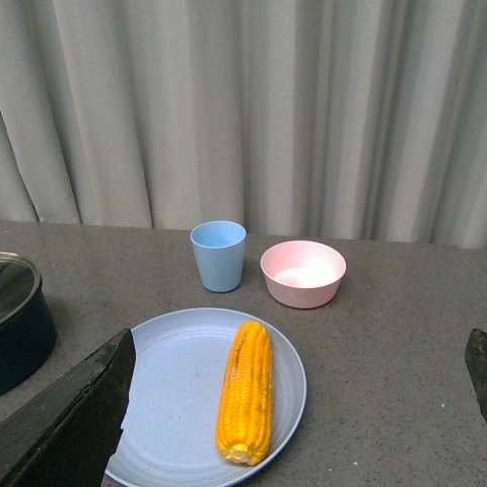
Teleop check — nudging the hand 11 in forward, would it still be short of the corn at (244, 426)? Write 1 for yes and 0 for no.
0

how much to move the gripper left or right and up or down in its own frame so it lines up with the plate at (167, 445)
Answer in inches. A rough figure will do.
left by 4; down by 11

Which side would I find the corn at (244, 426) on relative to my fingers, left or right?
left

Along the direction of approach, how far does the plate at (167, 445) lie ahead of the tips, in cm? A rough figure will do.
15

